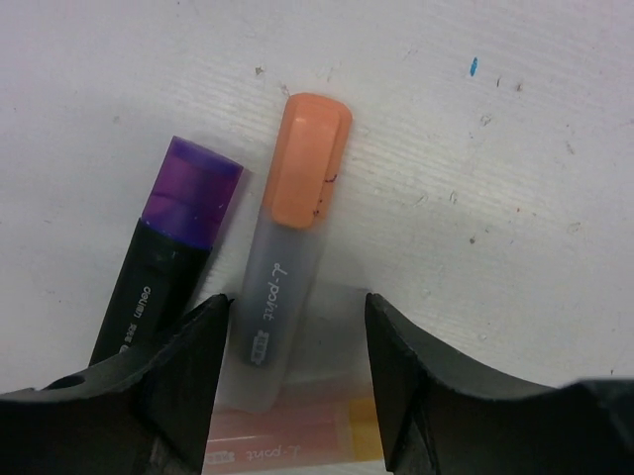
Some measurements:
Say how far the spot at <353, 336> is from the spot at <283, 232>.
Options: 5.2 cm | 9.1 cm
5.2 cm
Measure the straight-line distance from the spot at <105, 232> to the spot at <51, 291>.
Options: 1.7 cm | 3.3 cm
3.3 cm
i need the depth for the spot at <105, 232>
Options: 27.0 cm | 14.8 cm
14.8 cm
